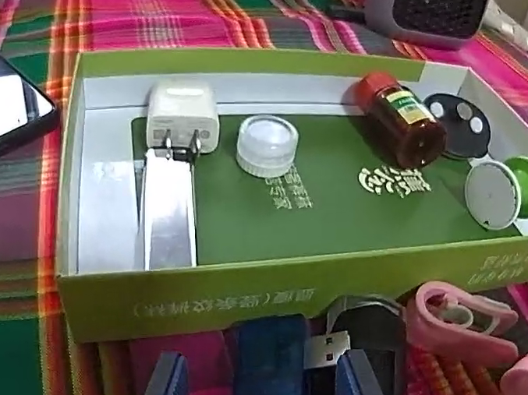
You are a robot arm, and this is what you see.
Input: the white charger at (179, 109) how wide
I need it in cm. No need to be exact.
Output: 3 cm
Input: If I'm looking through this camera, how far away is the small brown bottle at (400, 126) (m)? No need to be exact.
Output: 0.23 m
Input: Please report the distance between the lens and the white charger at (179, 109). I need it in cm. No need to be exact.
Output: 21 cm
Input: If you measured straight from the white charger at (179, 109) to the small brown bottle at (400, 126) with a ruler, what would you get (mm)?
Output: 108 mm
